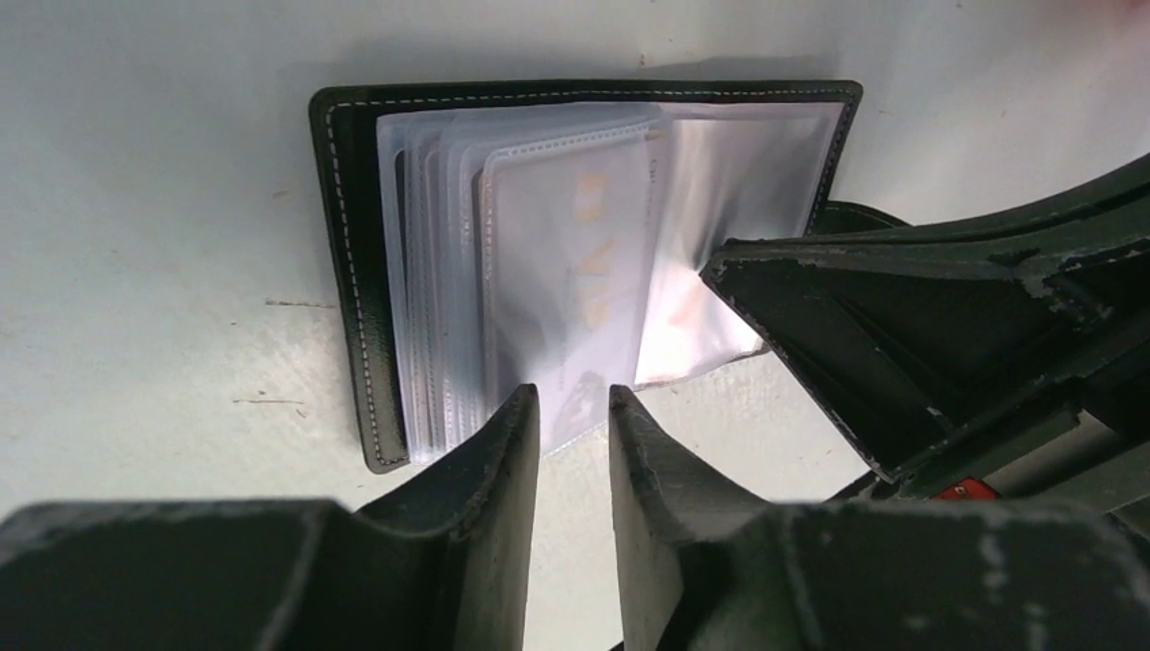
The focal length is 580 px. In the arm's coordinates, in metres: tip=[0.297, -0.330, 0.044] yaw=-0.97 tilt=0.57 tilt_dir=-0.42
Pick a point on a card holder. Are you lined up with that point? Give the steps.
Card holder: pixel (349, 107)
Where the gripper would land: (550, 370)
Gap right in the picture ~ -0.036 m
Gap up in the picture ~ 0.072 m
Picture right, in the arm's axes = (cos(yaw), sin(yaw)) = (cos(-0.97), sin(-0.97)) = (0.565, -0.825)
Picture up, in the arm's axes = (-sin(yaw), cos(yaw)) = (0.825, 0.565)
Move = gap right * picture right + gap up * picture up = -0.036 * (0.565, -0.825) + 0.072 * (0.825, 0.565) = (0.039, 0.070) m
Goal = tip + move = (0.297, -0.330) + (0.039, 0.070) = (0.336, -0.260) m
Distance to move = sqrt(0.039**2 + 0.070**2) = 0.080 m
Lined up (within 0.02 m)? 0.080 >= 0.02, so no
